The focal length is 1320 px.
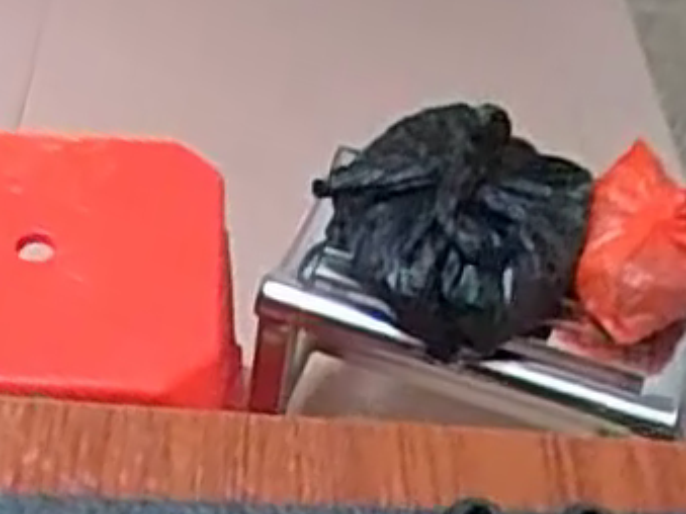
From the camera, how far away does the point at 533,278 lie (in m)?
0.926

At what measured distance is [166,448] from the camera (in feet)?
1.290

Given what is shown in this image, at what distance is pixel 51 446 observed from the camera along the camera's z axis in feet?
1.286

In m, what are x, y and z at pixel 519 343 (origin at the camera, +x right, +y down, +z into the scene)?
(0.118, 0.059, 0.914)

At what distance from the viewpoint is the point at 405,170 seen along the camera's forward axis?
961mm

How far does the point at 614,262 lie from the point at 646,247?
2.5 centimetres

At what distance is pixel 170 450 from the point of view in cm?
39.3

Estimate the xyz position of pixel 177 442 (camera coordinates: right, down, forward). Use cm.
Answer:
(-5.1, 5.6, 39.5)

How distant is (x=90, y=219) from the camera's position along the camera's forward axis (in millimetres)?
889

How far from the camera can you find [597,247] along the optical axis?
97.2 cm

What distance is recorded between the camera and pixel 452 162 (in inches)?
37.23

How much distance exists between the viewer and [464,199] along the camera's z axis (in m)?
0.914

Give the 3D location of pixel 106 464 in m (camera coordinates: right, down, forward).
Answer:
(-0.071, 0.062, 0.387)
